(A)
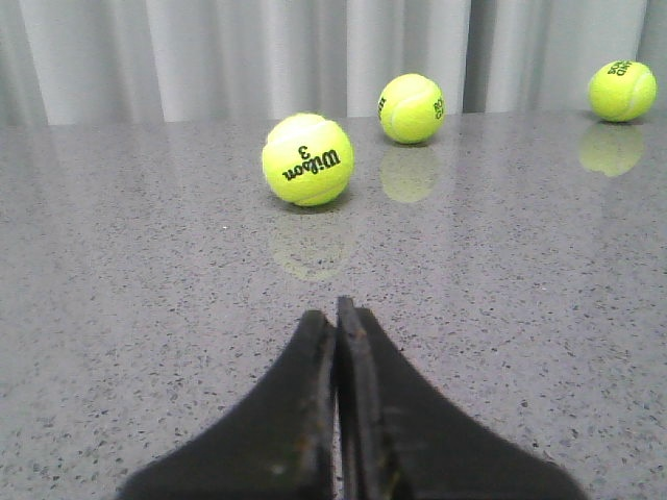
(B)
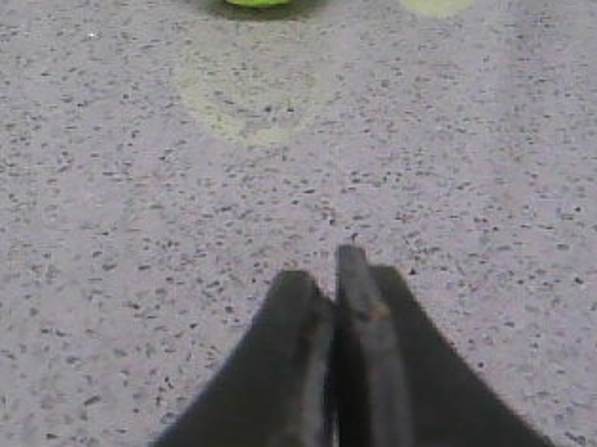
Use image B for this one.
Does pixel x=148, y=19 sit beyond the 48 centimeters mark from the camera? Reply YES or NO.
NO.
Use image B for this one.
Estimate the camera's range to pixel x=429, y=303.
Approximately 22 centimeters.
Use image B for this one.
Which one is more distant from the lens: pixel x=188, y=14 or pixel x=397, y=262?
Pixel x=188, y=14.
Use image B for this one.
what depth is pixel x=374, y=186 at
Approximately 26 centimeters.
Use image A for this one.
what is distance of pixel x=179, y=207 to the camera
Approximately 40 centimeters.
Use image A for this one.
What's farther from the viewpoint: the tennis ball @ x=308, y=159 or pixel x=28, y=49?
Pixel x=28, y=49.
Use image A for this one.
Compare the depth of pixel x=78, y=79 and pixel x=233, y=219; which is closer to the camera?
Pixel x=233, y=219.
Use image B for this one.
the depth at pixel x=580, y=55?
Approximately 34 centimeters.
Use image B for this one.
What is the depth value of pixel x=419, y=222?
Approximately 25 centimeters.
